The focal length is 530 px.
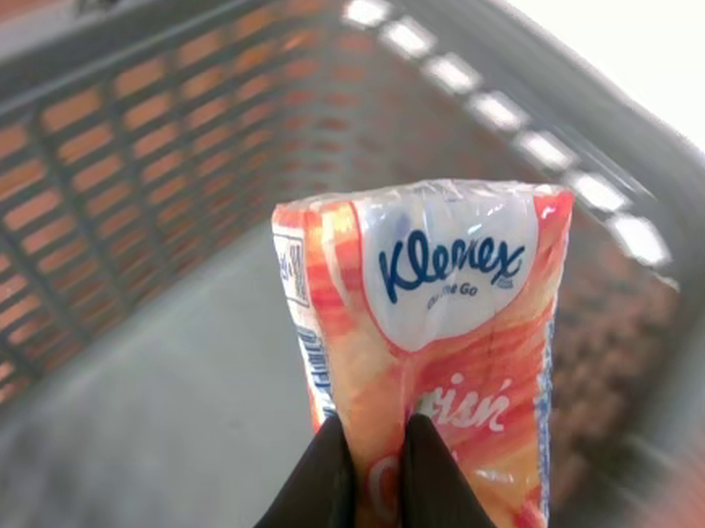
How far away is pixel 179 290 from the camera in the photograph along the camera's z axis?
42.6 cm

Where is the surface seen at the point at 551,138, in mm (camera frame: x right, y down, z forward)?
(104, -65, 270)

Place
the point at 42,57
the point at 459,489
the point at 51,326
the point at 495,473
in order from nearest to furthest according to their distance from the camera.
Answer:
the point at 459,489
the point at 495,473
the point at 42,57
the point at 51,326

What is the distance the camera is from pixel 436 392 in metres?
0.096

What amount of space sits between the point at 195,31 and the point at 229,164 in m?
0.111

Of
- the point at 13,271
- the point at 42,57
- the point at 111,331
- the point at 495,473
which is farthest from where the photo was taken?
the point at 111,331

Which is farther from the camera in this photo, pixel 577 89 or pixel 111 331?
pixel 111 331

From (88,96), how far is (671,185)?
278 mm

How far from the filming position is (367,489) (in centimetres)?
8.4

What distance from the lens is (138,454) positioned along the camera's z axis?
371 millimetres

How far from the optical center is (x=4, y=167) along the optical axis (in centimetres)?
24.6

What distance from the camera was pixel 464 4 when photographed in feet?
0.883

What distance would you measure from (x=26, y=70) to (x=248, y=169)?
0.180 m

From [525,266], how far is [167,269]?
0.352 meters

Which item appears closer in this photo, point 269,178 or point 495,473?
point 495,473

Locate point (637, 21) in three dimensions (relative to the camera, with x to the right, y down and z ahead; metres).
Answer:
(0.242, -0.205, 0.433)

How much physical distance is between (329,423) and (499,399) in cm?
3.6

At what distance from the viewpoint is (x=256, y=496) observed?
14.64 inches

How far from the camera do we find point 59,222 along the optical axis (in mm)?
293

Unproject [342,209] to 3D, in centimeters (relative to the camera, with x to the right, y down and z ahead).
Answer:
(-0.1, -0.8, 7.8)

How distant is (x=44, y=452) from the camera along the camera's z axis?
1.188ft

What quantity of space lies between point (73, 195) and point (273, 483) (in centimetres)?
23.4
